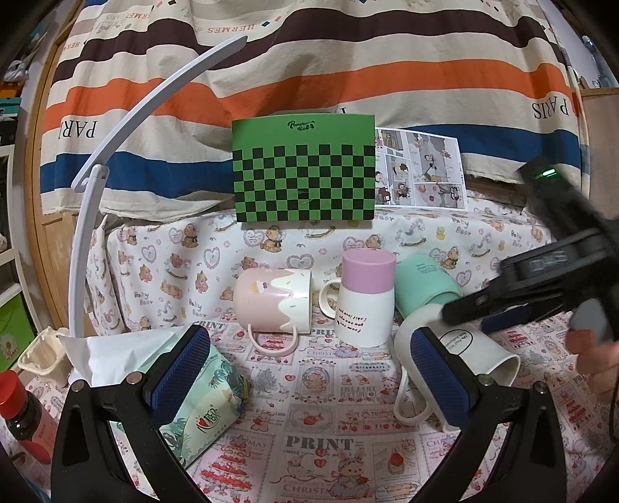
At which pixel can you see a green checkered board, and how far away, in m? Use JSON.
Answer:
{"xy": [304, 174], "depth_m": 0.269}

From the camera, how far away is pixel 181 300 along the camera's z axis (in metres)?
0.357

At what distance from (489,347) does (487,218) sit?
0.305 m

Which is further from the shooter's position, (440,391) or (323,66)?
(323,66)

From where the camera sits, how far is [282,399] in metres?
0.197

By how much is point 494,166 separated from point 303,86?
38.5 cm

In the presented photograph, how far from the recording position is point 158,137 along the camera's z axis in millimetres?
278

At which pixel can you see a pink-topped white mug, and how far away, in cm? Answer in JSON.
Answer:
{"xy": [366, 298], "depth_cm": 25.6}

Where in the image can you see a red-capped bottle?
(21,410)

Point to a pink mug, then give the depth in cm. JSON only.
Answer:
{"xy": [273, 306], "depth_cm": 26.5}

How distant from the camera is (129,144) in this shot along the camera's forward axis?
0.265m

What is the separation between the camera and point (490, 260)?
314 mm

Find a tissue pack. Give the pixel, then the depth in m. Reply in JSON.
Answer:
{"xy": [201, 410], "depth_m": 0.144}

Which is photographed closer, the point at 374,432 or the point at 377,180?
the point at 374,432

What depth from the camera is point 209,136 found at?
31.4cm

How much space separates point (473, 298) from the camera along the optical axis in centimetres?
12.8

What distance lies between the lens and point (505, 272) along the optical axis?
0.094 m

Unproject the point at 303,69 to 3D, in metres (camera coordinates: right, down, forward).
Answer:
(-0.006, -0.294, 0.283)

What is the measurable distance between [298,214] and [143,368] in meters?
0.236

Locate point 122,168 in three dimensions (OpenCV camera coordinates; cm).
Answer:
(-29.4, -14.3, 27.4)

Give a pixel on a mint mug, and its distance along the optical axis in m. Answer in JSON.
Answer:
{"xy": [424, 286], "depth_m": 0.258}

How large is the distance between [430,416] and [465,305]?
0.113 m

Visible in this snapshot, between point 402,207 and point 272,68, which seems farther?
point 402,207
